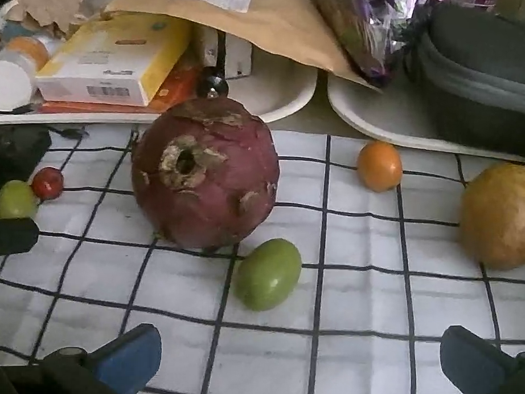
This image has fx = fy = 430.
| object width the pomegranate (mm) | 72 |
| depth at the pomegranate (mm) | 180 |
